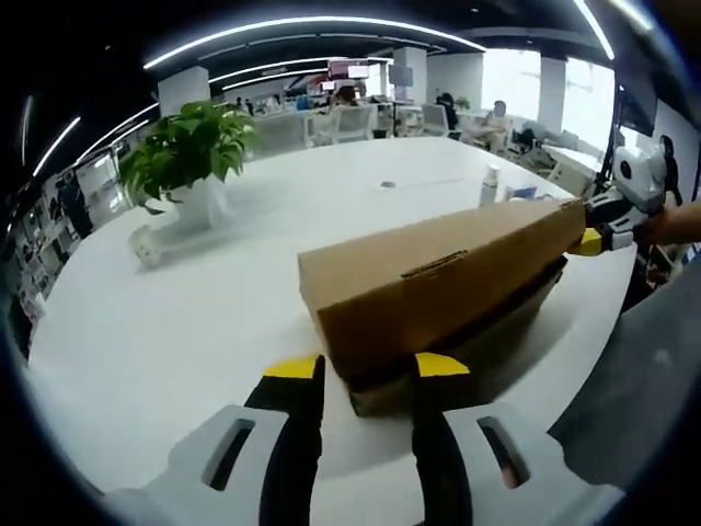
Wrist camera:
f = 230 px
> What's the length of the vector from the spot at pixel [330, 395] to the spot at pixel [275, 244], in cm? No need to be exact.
Around 29 centimeters
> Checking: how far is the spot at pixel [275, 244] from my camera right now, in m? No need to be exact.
Around 0.40 meters
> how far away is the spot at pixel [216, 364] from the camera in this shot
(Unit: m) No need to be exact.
Around 0.22 meters
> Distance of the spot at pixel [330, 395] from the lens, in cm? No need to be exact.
Around 20 centimeters
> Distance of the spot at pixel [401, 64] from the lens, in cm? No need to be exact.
Around 467 centimeters
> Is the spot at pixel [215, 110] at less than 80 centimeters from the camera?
Yes
